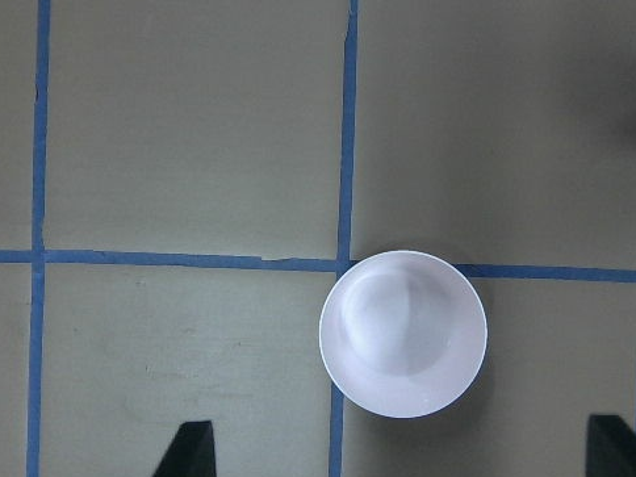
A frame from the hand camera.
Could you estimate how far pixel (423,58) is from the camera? 0.461 metres.
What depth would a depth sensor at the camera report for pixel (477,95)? 0.460 metres.
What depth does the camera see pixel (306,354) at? 0.483 metres.
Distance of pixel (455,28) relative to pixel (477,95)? 0.055 metres.
